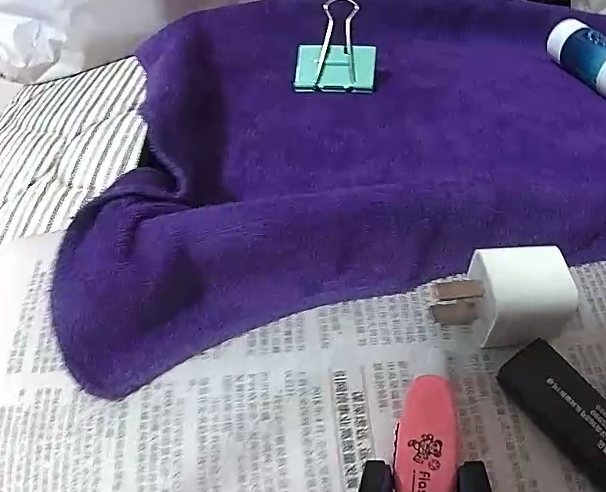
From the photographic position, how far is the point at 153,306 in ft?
0.471

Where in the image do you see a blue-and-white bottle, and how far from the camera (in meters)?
(604, 66), 0.238 meters

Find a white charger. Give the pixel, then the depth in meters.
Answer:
(522,296), 0.131 meters

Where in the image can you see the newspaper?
[179,461]

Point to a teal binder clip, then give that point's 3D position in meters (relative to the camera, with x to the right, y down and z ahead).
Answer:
[338, 65], at (0.014, -0.099, 0.251)

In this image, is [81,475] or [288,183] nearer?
[81,475]

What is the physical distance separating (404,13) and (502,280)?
0.228 meters

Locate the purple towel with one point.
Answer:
(430, 171)

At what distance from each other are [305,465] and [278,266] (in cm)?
6.1

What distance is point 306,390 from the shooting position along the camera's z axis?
14.3cm

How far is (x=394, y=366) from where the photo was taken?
0.146 metres

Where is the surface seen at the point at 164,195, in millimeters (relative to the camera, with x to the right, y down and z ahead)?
(-48, -19, 161)

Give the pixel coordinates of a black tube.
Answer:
[599,441]

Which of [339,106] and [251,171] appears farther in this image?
[339,106]

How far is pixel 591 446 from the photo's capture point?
10.9 centimetres

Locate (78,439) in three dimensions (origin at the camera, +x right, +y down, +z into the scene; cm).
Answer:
(-7.8, 5.7, 13.8)

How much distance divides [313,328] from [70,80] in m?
0.303

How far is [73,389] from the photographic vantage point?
151 mm

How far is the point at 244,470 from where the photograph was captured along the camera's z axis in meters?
0.127

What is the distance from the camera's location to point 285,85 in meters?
0.263

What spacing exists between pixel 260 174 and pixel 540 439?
0.154 m

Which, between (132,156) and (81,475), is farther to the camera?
(132,156)

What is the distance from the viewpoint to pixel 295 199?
0.480 feet
